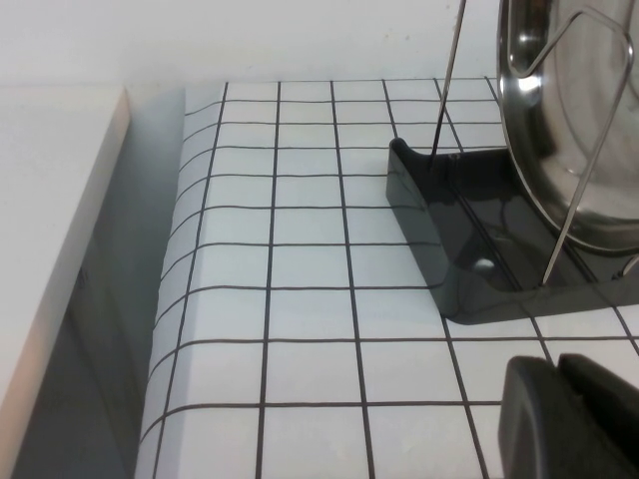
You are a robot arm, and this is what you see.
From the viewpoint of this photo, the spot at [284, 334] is 0.347 meters away.
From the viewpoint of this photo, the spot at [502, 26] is 0.385 meters away.
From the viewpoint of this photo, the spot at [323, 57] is 0.579 meters away.
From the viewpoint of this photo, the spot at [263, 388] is 0.319 meters away.
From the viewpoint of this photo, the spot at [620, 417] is 0.088 meters away.
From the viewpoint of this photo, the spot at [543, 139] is 0.397 meters away.
